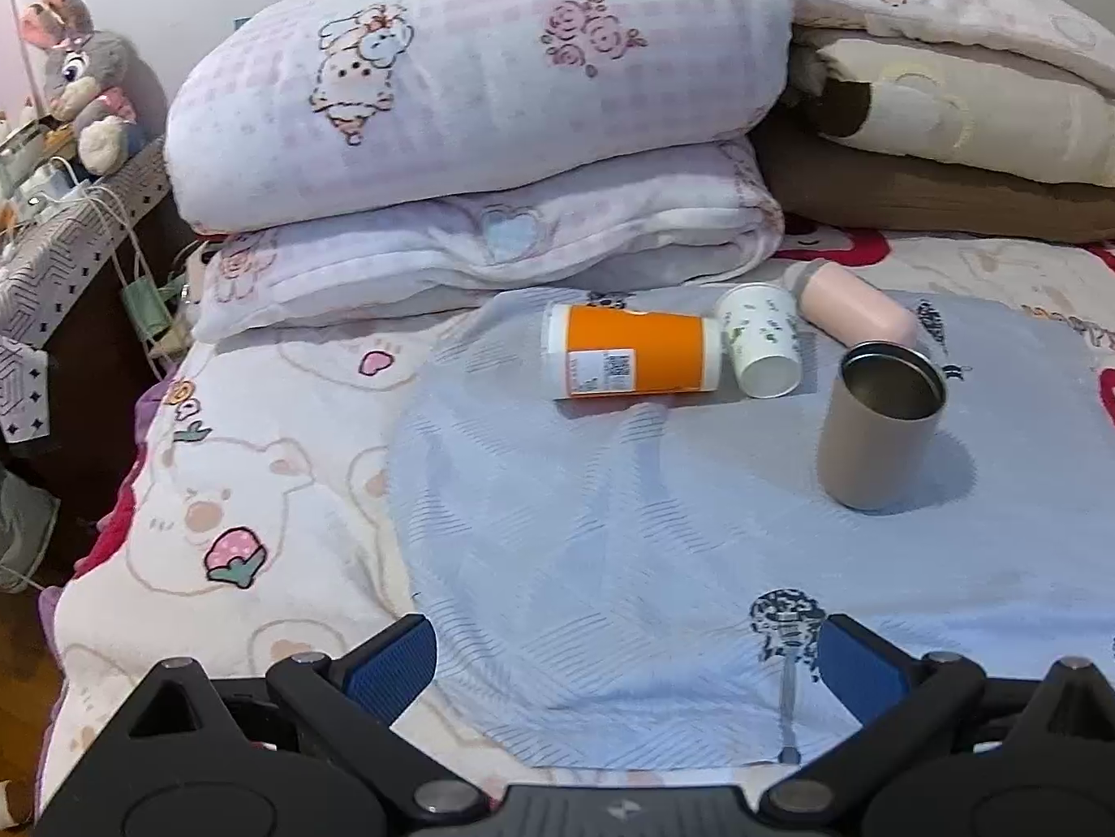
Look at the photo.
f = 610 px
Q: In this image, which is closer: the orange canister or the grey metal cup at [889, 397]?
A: grey metal cup
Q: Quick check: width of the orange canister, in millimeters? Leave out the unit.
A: 65
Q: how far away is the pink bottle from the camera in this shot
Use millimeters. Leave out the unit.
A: 502
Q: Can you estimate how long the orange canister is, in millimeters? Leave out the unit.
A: 136
